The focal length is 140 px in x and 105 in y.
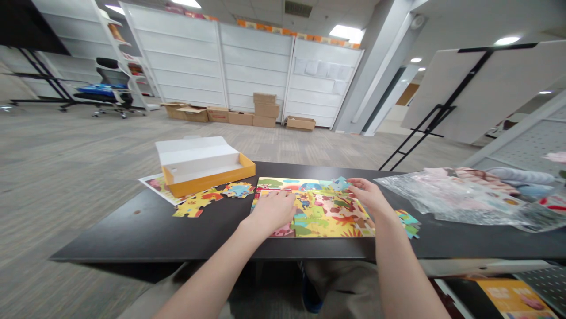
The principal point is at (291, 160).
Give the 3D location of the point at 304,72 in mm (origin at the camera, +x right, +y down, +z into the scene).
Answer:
(221, -2022, 2358)

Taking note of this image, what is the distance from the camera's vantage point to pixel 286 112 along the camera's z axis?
2.854 metres

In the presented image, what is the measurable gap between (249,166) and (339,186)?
0.292 m

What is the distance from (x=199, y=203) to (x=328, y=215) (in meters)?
0.328

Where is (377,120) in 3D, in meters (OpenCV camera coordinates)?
(1.890, -1.199, 3.029)

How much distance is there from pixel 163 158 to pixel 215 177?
187 millimetres

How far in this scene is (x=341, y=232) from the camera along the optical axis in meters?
0.312

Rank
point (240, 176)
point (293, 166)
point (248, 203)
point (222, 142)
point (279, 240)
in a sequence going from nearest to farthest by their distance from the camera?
point (279, 240) < point (248, 203) < point (240, 176) < point (222, 142) < point (293, 166)

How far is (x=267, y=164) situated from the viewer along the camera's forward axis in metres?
1.538

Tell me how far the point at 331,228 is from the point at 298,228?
3.03 inches

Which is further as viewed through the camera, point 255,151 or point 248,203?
point 255,151

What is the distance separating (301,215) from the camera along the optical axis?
341 mm

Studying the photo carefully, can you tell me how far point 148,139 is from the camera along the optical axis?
160.3cm

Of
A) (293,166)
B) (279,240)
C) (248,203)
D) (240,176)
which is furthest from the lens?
(293,166)

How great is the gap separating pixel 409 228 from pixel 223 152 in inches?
24.56

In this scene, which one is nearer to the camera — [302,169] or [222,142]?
[222,142]

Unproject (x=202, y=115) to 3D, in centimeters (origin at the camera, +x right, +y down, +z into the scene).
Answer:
(-160.2, -110.1, 244.4)

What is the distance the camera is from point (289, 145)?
204.9 cm

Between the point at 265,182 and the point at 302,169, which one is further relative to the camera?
the point at 302,169

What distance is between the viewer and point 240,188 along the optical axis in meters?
0.400

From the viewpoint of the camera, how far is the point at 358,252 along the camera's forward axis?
0.305m

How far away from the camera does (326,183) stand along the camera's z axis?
1.551 ft

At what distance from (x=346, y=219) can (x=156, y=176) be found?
0.562 meters
